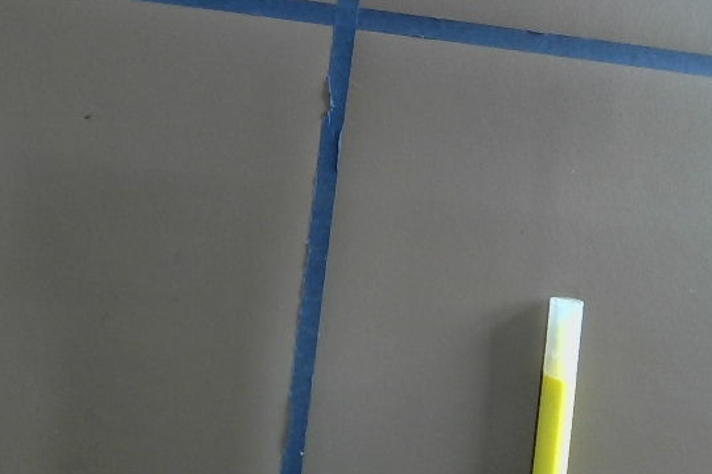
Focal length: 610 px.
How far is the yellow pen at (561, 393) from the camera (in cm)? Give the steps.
Actual size ~ 1.5 cm
Opposite edges: (540, 392), (574, 395)
Apparent size = sqrt((574 - 540)**2 + (395 - 392)**2) = 34 px
Depth = focal length * actual size / apparent size = 610 * 1.5 / 34 = 26.9 cm
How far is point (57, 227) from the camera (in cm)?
27.7
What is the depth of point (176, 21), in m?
0.278
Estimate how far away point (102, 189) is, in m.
0.278
